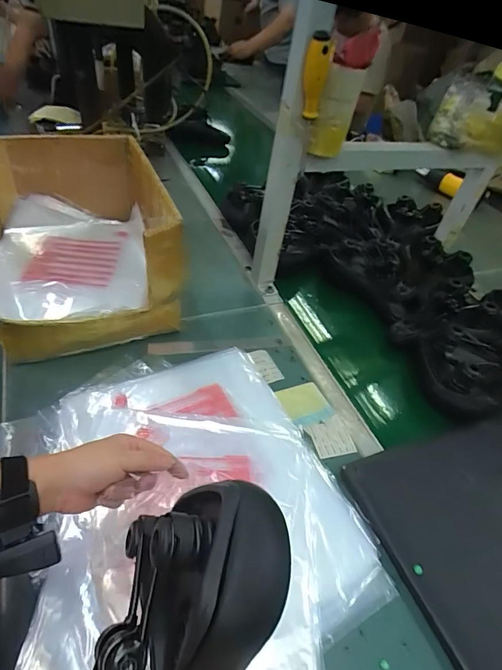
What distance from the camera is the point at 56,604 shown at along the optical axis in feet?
1.407

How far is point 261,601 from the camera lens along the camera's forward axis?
0.884 feet

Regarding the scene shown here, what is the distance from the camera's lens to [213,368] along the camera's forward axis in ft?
2.234

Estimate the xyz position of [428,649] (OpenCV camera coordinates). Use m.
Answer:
(0.202, 0.358, 0.441)

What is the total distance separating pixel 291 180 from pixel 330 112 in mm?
119

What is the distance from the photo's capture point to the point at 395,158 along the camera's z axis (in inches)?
28.65

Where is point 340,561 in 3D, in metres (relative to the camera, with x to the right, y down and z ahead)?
(0.113, 0.287, 0.493)

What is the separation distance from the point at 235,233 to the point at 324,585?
2.564 feet

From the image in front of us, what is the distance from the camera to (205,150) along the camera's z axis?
4.027ft

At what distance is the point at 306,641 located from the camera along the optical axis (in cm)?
43.0

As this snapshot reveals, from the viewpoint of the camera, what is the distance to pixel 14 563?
0.341m

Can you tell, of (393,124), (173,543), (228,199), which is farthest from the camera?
(393,124)

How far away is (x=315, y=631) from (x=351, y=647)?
4.3cm

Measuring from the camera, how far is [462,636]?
447 mm

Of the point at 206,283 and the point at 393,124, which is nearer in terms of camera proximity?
the point at 206,283

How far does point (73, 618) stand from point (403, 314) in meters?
0.723

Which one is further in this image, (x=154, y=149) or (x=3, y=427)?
(x=154, y=149)

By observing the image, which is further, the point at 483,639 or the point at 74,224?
the point at 74,224

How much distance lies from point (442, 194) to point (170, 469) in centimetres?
128.2

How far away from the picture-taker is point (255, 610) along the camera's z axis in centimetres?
26.9

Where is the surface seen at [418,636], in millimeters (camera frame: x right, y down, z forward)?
(194, 348, 448)

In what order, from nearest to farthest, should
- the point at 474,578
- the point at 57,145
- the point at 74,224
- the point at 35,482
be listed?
the point at 35,482, the point at 474,578, the point at 57,145, the point at 74,224

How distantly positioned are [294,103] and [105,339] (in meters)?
0.478
